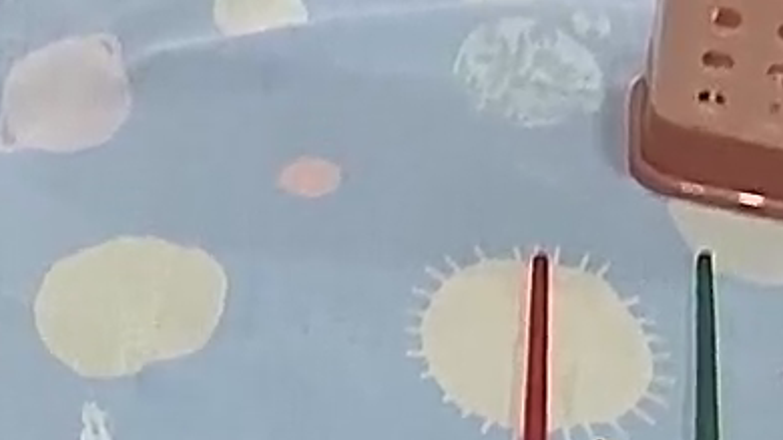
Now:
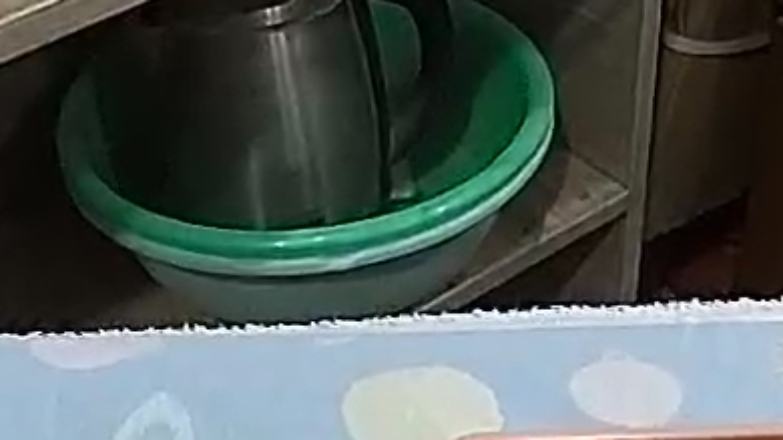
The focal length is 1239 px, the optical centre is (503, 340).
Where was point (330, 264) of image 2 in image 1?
out of view
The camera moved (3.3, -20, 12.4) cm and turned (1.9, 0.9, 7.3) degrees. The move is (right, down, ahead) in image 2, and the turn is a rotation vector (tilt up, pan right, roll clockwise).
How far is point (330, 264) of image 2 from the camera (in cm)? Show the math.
Match in image 1: out of view, so can't triangulate
Depth by eye: about 72.9 cm
